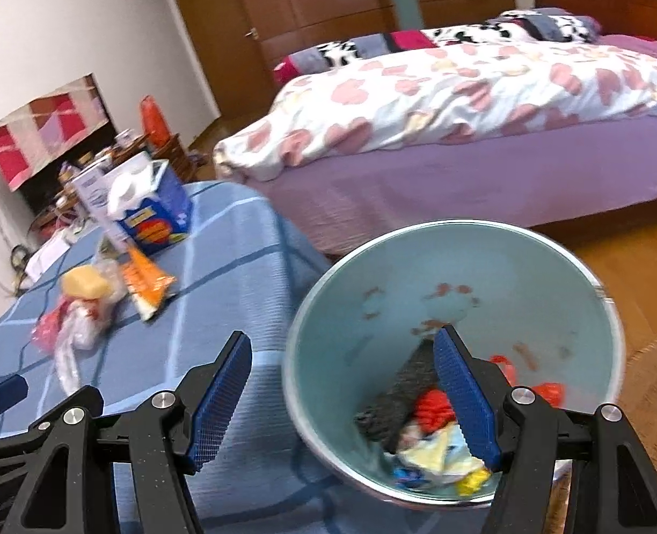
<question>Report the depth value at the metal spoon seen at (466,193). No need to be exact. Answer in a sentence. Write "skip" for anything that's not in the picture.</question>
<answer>skip</answer>
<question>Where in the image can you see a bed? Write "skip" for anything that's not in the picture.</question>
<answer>(478,112)</answer>
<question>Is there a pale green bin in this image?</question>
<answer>yes</answer>
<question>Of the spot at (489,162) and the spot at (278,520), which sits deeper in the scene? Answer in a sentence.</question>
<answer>For the spot at (489,162) versus the spot at (278,520), the deeper object is the spot at (489,162).</answer>
